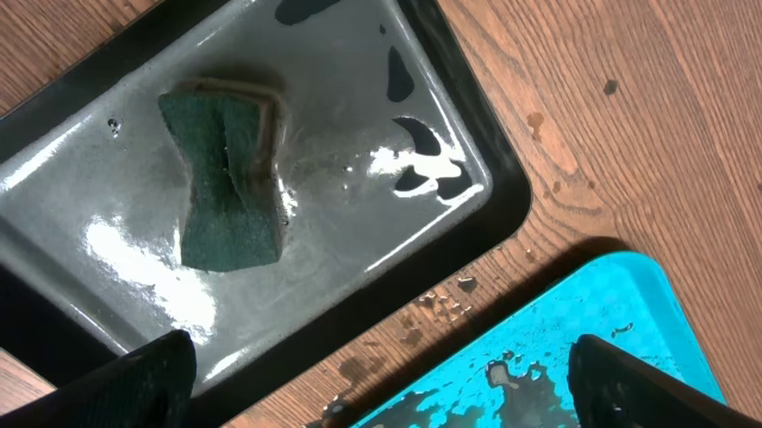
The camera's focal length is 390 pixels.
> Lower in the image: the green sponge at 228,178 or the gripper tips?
The gripper tips
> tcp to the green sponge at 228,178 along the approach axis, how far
Approx. 11 cm
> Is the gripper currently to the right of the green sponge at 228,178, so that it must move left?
Yes
